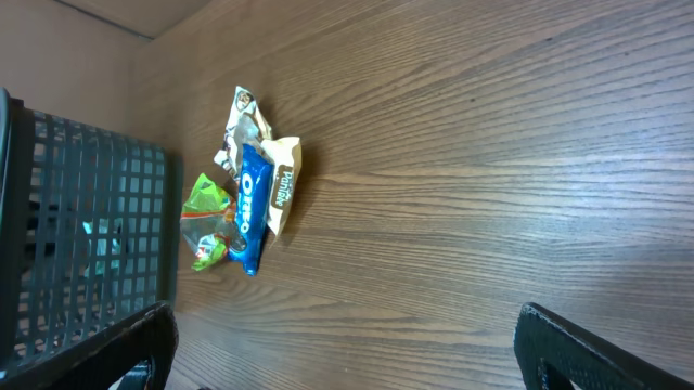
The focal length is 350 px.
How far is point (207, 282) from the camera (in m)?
0.635
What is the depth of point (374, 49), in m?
0.445
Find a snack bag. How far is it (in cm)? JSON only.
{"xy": [256, 169], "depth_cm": 47.0}
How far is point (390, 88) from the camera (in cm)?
42.5
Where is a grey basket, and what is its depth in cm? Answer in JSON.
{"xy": [92, 180], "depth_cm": 58.6}
